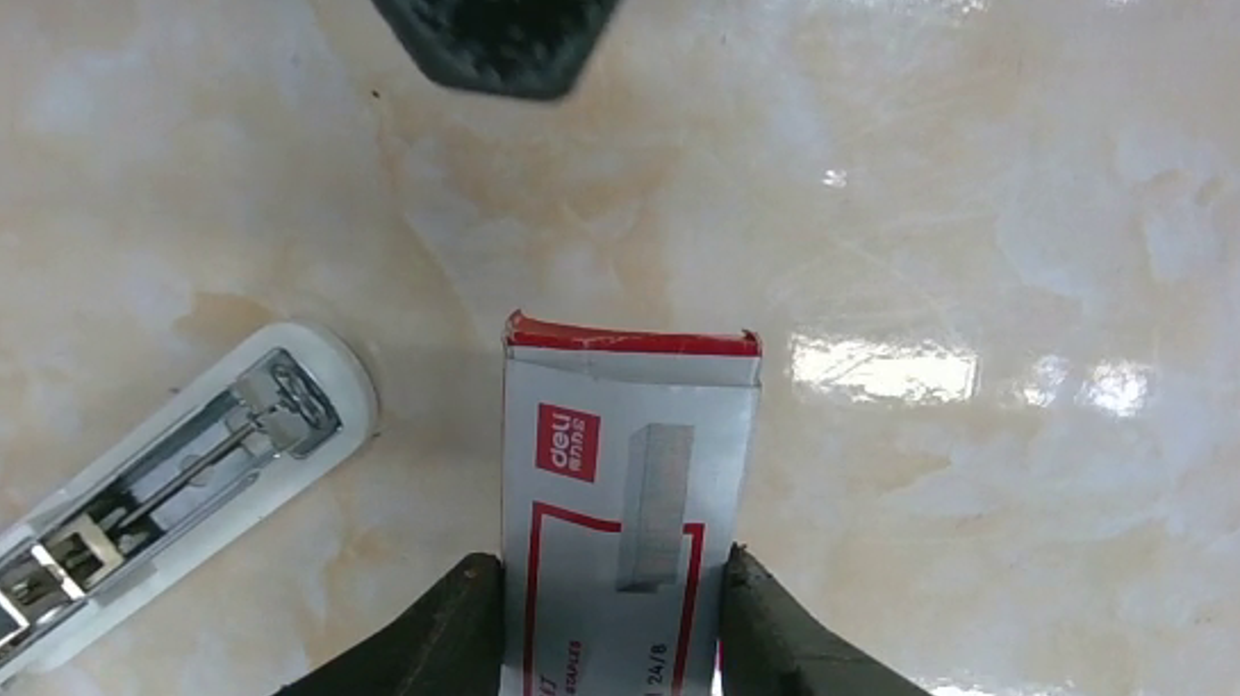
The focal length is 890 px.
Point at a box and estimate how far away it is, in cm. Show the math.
Position in the image: (629, 426)
Endpoints: (504, 548), (724, 562)
Apparent size = √((724 - 504)² + (562 - 548)²) = 220 px
Actual size ≈ 3.2 cm
Depth = focal length · actual size / apparent size = 890 · 3.2 / 220 = 12.9 cm
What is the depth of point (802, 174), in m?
0.16
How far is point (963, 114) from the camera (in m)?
0.16
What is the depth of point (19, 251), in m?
0.18
